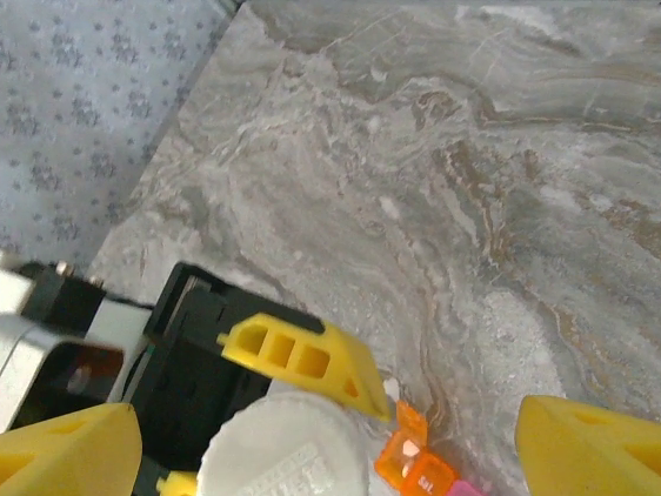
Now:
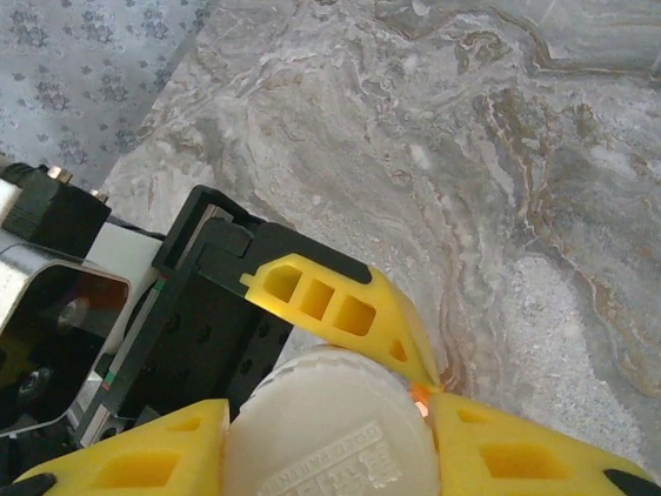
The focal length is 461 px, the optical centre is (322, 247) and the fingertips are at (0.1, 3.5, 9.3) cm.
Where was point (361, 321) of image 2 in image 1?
[318, 365]
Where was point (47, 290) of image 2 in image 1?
[59, 362]
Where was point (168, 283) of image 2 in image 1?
[158, 348]
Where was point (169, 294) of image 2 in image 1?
[159, 357]
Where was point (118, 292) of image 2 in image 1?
[114, 360]
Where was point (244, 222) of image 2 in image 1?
[220, 289]
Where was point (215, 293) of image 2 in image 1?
[198, 352]
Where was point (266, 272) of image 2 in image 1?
[238, 331]
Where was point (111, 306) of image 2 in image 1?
[108, 372]
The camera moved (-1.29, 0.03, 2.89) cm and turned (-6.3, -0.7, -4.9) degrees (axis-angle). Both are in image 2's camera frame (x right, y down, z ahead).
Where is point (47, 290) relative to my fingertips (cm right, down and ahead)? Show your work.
In image 1: (59, 362)
Lens distortion: too large to triangulate
Depth by eye ≈ 10.0 cm
Right of the camera = (x − centre x) × depth / focal length = (47 − 322) × 10.0 / 461 = -6.0 cm
Down from the camera = (y − centre y) × depth / focal length = (290 − 247) × 10.0 / 461 = 0.9 cm
Offset = (right, down, depth) − fingertips = (-6.0, 0.9, 10.0) − (0.1, 3.5, 9.3) = (-6.1, -2.6, 0.7) cm
Is that point where the fingertips would close? no
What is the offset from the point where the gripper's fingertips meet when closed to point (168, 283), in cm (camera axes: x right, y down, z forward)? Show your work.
In image 1: (158, 348)
Lens distortion: small
Without the rotation = (158, 348) rotated by (6.3, 0.7, 4.9) degrees = (161, 282)
Disparity in x = 161 − 168 = -7 px, too small to triangulate
Depth by eye ≈ 15.3 cm
Right of the camera = (x − centre x) × depth / focal length = (168 − 322) × 15.3 / 461 = -5.1 cm
Down from the camera = (y − centre y) × depth / focal length = (283 − 247) × 15.3 / 461 = 1.2 cm
Offset = (right, down, depth) − fingertips = (-5.1, 1.2, 15.3) − (0.1, 3.5, 9.3) = (-5.2, -2.3, 6.0) cm
Is that point where the fingertips would close? no
